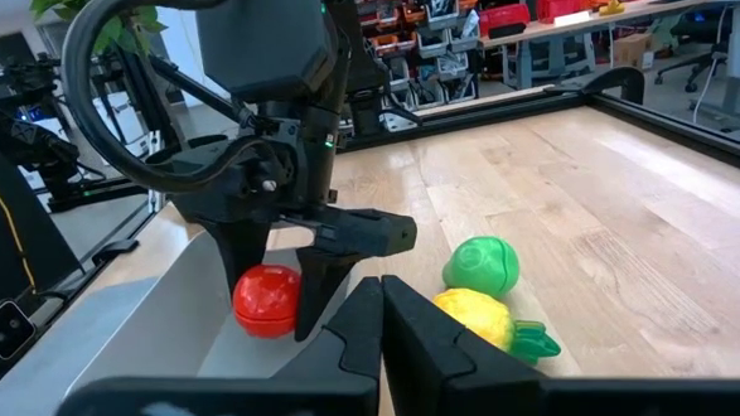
Looking at the image, does the green round produce located at [480, 266] sit to the right of the end effector? Write 1 for yes and 0 for no. 1
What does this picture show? A black robot gripper holds a round red toy over a white container on a wooden table, with a green toy and a yellow pineapple-like toy nearby and a cluttered workshop behind.
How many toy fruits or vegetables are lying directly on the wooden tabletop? Two
